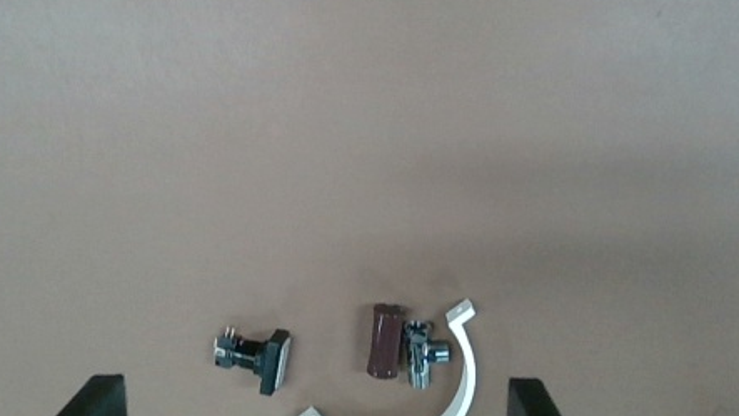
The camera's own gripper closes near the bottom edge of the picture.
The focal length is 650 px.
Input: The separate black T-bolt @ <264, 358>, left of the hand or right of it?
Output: The separate black T-bolt @ <264, 358> lies to the gripper's left.
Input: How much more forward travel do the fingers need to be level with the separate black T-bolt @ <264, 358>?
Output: Depth-wise, along the approach, the separate black T-bolt @ <264, 358> lies in front of the fingers by 390 mm.
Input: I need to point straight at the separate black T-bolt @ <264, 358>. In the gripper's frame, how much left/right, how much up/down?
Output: The sideways and vertical offset from the gripper's axis to the separate black T-bolt @ <264, 358> is 72 mm left and 138 mm down.
